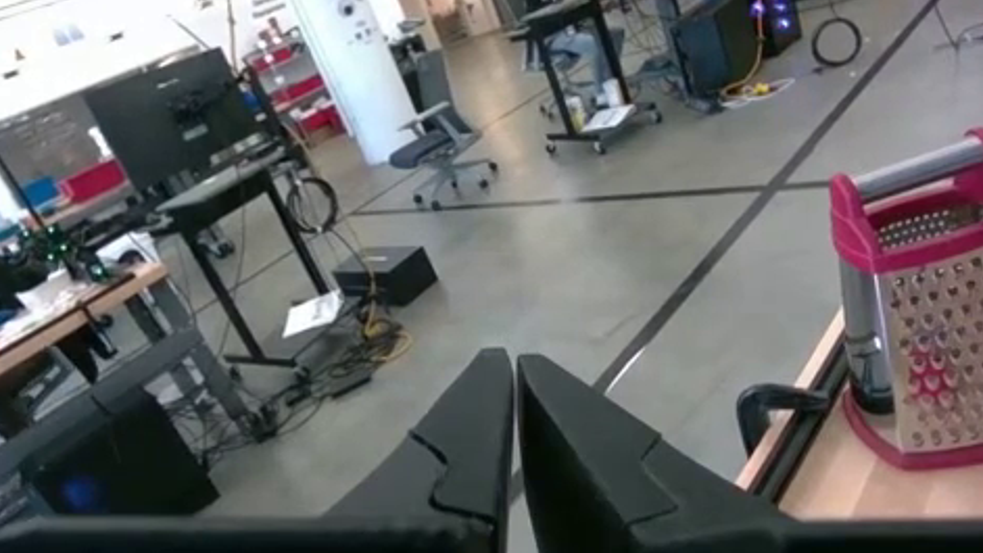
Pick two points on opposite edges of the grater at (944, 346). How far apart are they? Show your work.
Actual size ≈ 24.3 cm
Edges: (894, 166), (976, 462)
Apparent size = √((976 − 894)² + (462 − 166)²) = 307 px
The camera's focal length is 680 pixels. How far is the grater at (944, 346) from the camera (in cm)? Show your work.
Depth = focal length × actual size / apparent size = 680 × 24.3 / 307 = 53.8 cm
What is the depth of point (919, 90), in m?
3.243
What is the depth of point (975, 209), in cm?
50.1
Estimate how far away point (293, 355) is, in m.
3.302
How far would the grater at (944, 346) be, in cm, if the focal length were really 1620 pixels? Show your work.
Depth = focal length × actual size / apparent size = 1620 × 24.3 / 307 = 128.2 cm
